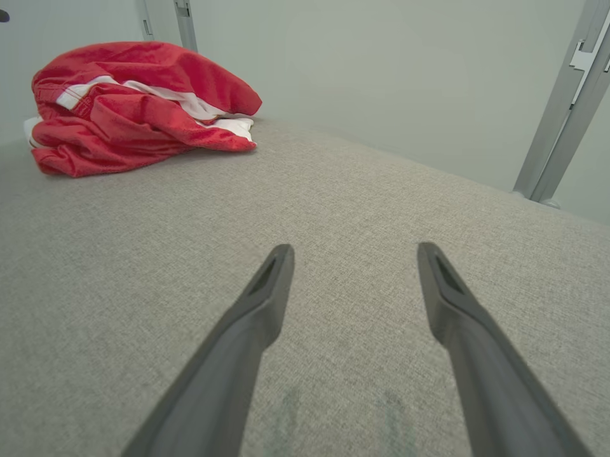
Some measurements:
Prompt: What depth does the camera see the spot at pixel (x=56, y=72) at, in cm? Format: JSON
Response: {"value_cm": 34.0}

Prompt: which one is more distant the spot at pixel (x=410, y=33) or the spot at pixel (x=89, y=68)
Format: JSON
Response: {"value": "spot at pixel (x=410, y=33)"}

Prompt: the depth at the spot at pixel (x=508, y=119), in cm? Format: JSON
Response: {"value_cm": 48.9}

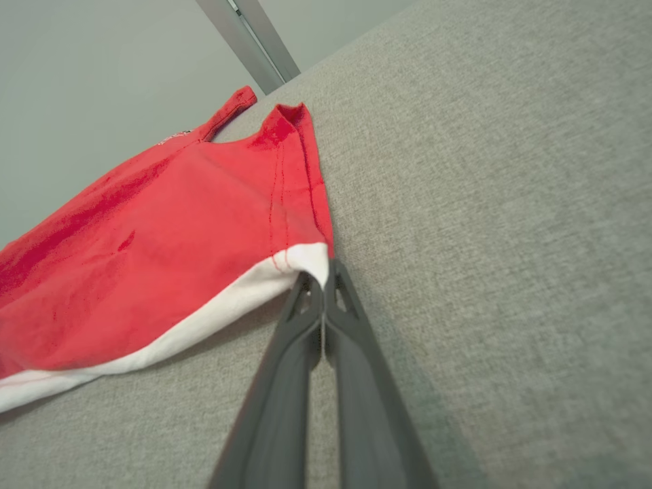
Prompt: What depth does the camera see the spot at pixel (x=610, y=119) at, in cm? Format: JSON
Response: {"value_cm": 10.4}

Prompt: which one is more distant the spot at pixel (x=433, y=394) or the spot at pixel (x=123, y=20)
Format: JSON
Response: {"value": "spot at pixel (x=123, y=20)"}

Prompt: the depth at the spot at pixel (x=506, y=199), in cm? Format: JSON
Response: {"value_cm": 10.6}

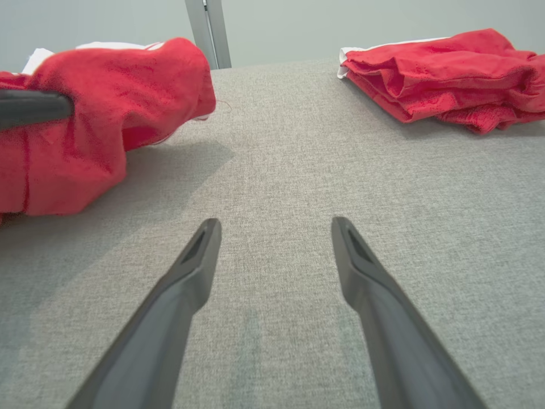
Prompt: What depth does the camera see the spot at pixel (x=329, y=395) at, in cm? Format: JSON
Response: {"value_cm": 11.4}

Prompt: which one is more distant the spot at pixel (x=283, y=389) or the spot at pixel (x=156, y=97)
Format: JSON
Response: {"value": "spot at pixel (x=156, y=97)"}

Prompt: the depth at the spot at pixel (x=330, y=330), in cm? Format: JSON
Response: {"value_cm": 13.0}

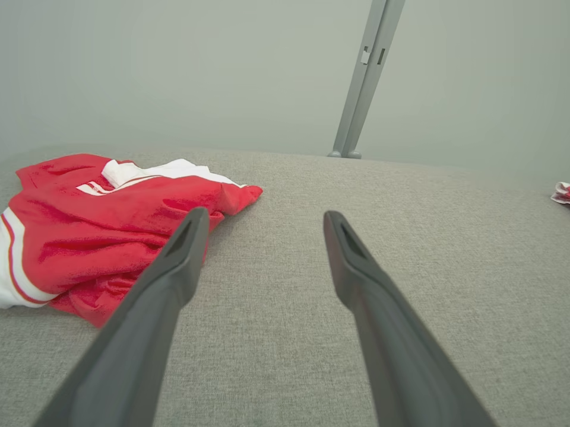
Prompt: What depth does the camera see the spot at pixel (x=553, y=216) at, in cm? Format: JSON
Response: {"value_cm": 40.0}

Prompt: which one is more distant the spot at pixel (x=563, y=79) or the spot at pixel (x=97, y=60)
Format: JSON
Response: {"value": "spot at pixel (x=563, y=79)"}

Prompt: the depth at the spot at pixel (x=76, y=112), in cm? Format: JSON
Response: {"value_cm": 53.1}

